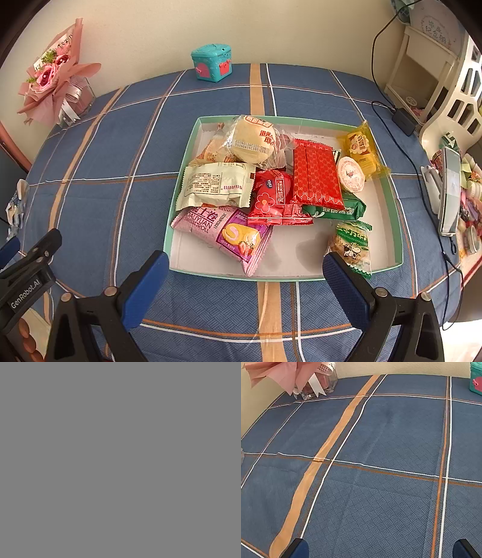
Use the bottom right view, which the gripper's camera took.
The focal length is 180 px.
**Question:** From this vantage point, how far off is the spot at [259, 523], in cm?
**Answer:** 28.6 centimeters.

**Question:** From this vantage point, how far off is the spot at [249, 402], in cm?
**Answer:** 95.2 centimeters.

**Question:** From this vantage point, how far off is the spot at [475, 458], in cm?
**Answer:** 26.2 centimeters.

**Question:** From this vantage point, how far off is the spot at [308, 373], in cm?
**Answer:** 41.4 centimeters.

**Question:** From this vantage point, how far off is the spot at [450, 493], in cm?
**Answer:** 23.5 centimeters.

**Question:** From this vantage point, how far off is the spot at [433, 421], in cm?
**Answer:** 34.2 centimeters.

